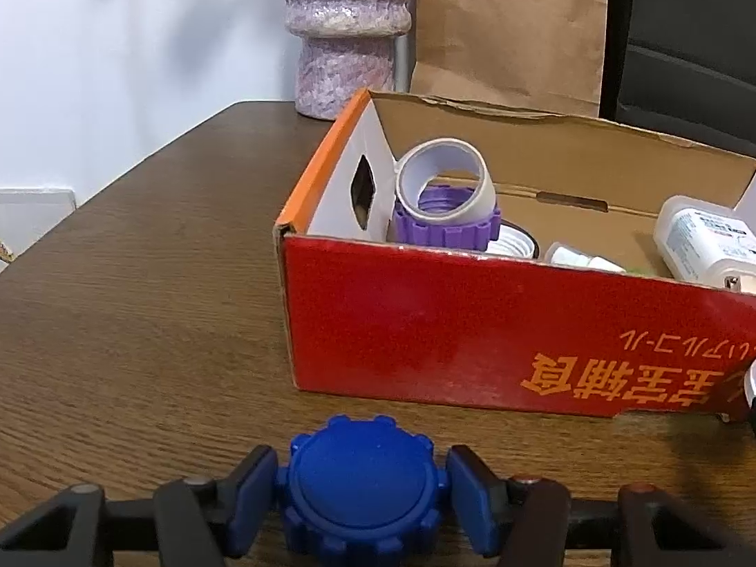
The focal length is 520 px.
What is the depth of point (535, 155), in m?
0.358
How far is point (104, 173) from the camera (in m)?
0.752
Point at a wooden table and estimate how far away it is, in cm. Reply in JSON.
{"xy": [91, 318], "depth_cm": 24.6}
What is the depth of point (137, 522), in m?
0.093
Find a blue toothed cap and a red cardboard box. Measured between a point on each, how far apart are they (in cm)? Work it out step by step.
Blue toothed cap: pixel (361, 502), depth ~ 13.7 cm
Red cardboard box: pixel (437, 318), depth ~ 17.4 cm
Offset in the image plane ~ 5.8 cm
Depth offset = 17.4 - 13.7 = 3.7 cm
Straight-line distance = sqrt(offset in the image plane**2 + depth offset**2) = sqrt(5.8**2 + 3.7**2) = 6.9 cm
